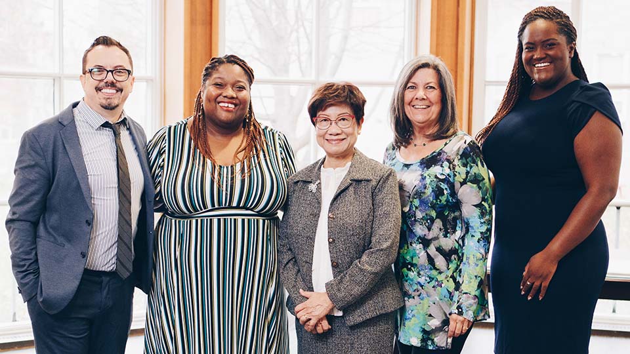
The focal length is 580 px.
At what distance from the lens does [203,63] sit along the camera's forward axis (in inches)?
136

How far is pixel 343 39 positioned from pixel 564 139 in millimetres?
2163

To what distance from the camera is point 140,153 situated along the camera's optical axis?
6.77ft

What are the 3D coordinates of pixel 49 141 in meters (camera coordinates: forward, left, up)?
(1.86, 0.85, 0.11)

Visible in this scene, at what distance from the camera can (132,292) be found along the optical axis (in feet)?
6.79

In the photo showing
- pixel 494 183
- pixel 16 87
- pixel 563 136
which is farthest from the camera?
pixel 16 87

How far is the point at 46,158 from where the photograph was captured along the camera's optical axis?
6.08 feet

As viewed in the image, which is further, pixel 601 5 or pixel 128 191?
pixel 601 5

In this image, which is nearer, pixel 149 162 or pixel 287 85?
pixel 149 162

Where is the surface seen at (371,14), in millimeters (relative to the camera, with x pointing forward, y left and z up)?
(3770, -367, 1052)

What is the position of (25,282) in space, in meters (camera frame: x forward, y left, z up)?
(1.85, 0.92, -0.34)

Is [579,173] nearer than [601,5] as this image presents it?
Yes

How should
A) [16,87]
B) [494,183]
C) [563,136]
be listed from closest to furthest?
1. [563,136]
2. [494,183]
3. [16,87]

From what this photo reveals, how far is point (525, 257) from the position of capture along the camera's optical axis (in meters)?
1.92

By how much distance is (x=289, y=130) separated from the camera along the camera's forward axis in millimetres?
3771

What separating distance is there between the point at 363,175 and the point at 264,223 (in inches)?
15.7

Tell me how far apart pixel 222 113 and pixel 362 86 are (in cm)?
196

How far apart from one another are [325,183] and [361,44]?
2.06 metres

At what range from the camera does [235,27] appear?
3629 millimetres

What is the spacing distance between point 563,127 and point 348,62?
211 centimetres

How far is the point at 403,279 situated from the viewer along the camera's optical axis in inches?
75.7

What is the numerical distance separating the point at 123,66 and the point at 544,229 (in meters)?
1.50

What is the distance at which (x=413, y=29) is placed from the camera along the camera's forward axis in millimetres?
3789
